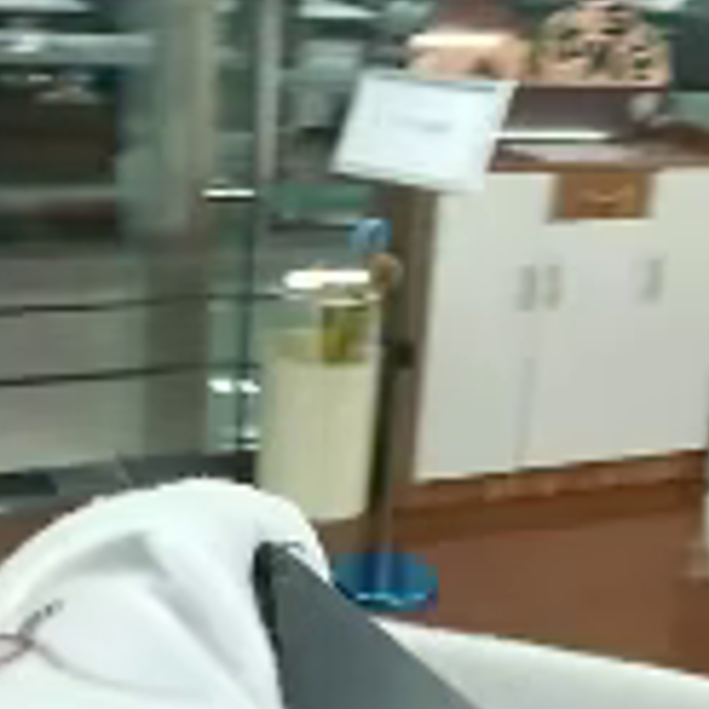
<question>Depth estimate for the spot at pixel <43, 279>, please. Round it.</question>
<answer>around 262 centimetres</answer>
<question>Check the photo: how much farther is the spot at pixel <579, 440> than the spot at pixel <331, 400>? Round it.</question>
<answer>around 39 centimetres</answer>
<question>How far is it from the spot at pixel <510, 216> over to the spot at pixel <331, 400>? Round it.</question>
<answer>around 46 centimetres</answer>
<question>Please tell me the depth of the spot at pixel <585, 331> as seen from the camera. Round it.</question>
<answer>around 253 centimetres</answer>
